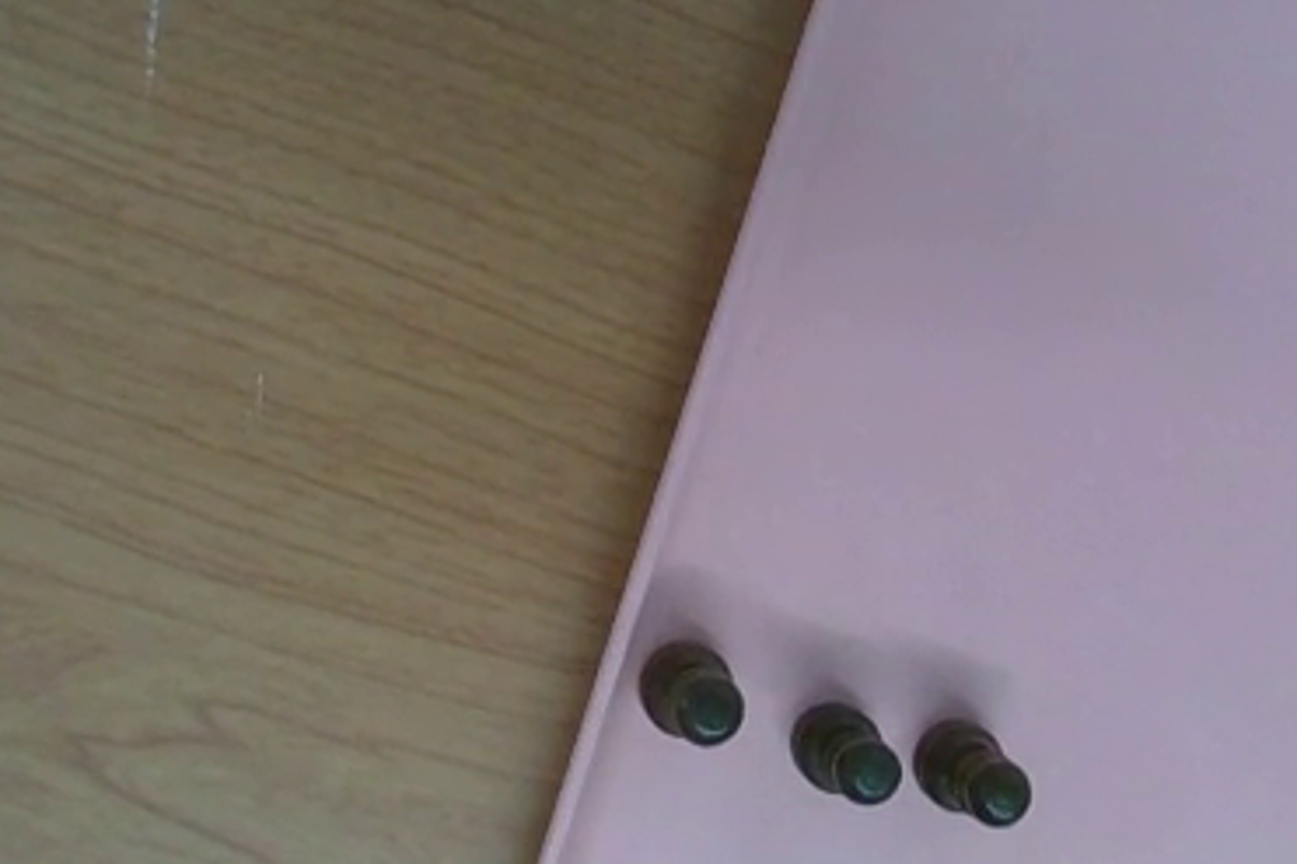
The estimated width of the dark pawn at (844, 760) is 1.4 centimeters.
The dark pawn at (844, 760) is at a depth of 22.4 centimeters.
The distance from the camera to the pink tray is 25.8 centimeters.
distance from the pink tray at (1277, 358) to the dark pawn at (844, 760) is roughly 11.5 centimeters
